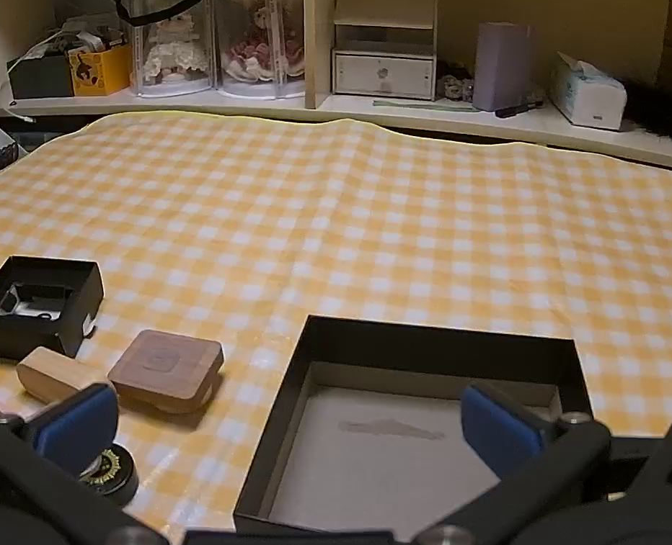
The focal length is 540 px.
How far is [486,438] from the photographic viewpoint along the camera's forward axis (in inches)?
4.45

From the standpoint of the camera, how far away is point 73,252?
1.760 ft

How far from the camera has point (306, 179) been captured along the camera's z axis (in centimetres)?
66.5

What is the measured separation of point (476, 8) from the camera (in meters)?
0.856

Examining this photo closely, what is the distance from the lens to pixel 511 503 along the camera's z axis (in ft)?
0.214

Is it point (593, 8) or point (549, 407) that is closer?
point (549, 407)

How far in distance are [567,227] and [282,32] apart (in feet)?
1.742

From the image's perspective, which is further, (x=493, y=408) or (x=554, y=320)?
(x=554, y=320)

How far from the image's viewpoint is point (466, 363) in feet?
1.245

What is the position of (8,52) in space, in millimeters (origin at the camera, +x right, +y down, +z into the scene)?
(-682, -462, 912)

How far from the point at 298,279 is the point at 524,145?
0.418 m

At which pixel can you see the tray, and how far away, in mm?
[276, 447], 340 mm

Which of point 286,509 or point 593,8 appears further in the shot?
point 593,8

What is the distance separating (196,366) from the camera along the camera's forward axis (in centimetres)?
38.8

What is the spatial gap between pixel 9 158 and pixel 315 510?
92.5cm

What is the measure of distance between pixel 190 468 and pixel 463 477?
184mm

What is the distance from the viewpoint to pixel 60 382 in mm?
348

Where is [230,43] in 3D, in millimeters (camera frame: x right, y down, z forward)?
(-183, -407, 884)
